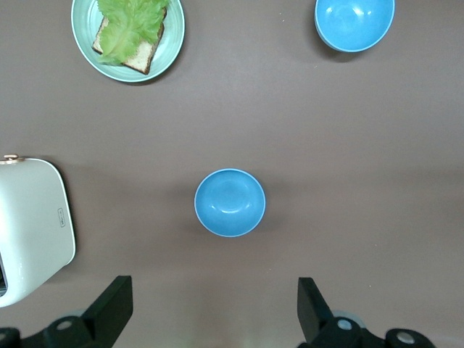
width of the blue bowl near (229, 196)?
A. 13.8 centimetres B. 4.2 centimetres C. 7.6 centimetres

A

